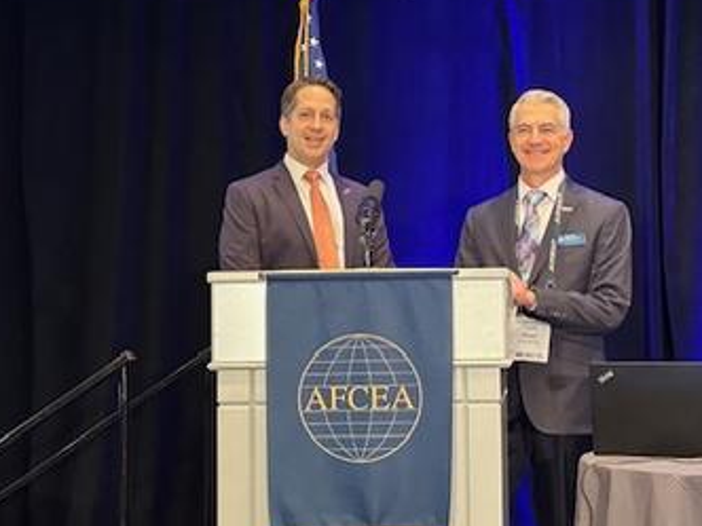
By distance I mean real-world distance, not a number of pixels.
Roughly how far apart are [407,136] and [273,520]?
2631 mm

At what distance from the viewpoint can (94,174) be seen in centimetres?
494

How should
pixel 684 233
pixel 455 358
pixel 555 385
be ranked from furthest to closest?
1. pixel 684 233
2. pixel 555 385
3. pixel 455 358

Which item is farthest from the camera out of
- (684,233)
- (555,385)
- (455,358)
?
(684,233)

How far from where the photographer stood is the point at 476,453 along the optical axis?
2.58m

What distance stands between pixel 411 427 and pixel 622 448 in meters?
0.66

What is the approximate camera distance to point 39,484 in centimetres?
484

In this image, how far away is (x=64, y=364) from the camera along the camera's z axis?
4.89 m

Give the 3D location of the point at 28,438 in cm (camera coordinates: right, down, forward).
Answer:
(-120, 66, 481)

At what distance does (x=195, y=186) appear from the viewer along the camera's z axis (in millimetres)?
4932

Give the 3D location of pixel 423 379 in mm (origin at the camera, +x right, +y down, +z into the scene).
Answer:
(147, 233, 2555)

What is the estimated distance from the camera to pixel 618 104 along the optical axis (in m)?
4.81

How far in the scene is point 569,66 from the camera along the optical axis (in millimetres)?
4854

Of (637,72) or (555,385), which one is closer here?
(555,385)

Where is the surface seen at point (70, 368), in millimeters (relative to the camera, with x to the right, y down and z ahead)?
(-1063, 402, 4895)

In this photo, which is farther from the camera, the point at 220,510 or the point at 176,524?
the point at 176,524

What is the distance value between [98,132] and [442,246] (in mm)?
1393

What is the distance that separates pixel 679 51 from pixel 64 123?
7.74ft

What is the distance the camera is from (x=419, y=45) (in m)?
4.96

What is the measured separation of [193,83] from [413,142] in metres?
0.88

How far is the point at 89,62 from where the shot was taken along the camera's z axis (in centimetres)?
499

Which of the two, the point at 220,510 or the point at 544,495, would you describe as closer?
the point at 220,510

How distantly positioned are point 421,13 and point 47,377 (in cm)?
200
